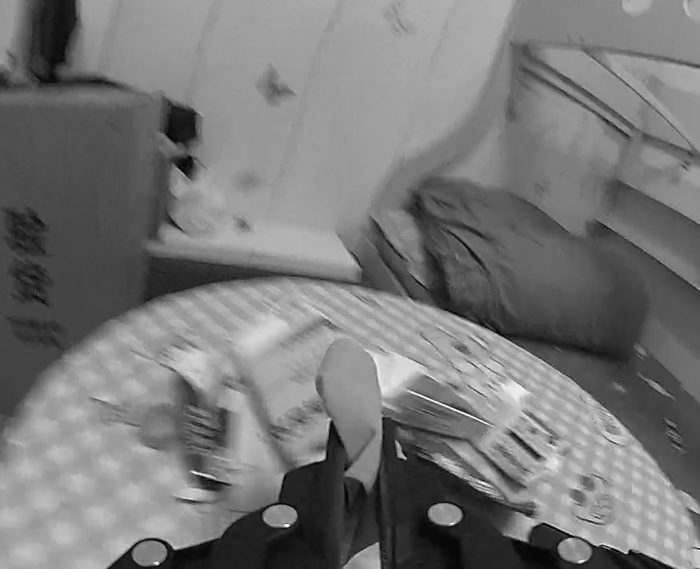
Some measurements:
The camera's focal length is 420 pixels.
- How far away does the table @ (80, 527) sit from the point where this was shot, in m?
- about 0.15 metres
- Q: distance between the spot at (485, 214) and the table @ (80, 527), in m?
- about 1.39 metres
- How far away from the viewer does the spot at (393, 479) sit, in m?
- about 0.09 metres
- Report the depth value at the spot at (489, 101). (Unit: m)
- about 1.48 metres
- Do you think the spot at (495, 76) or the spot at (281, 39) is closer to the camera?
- the spot at (281, 39)
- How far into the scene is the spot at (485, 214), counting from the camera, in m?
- about 1.35 metres
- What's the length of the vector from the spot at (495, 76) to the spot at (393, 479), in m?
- about 1.69 metres
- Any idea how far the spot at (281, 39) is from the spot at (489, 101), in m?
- about 0.81 metres
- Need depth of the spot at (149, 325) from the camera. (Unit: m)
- about 0.31 metres
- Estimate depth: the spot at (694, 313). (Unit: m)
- about 1.30 metres
